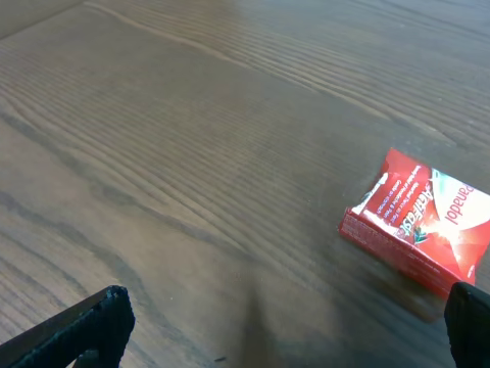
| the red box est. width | 0.076 m |
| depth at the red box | 0.202 m |
